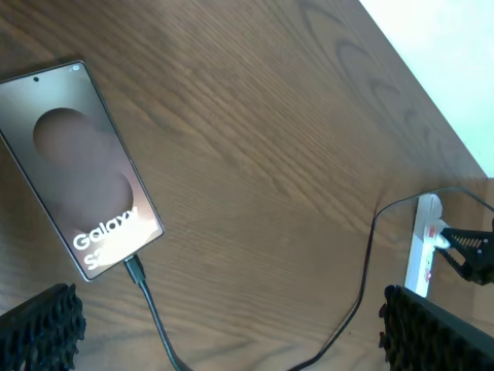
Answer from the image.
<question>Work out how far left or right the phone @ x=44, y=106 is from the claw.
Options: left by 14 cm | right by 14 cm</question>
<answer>left by 14 cm</answer>
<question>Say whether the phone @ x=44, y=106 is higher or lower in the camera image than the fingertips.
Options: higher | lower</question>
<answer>higher</answer>
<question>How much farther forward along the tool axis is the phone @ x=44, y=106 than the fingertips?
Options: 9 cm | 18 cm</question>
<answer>18 cm</answer>
